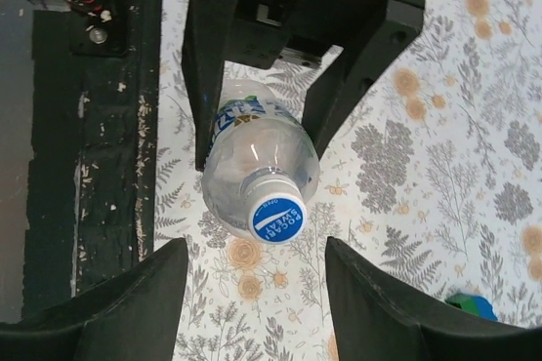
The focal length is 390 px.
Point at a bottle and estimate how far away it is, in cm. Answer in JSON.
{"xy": [263, 170], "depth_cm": 20.0}
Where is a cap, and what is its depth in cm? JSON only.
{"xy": [275, 206], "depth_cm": 18.0}
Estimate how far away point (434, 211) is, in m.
0.518
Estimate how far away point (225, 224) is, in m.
0.231
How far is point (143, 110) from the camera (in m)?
0.479
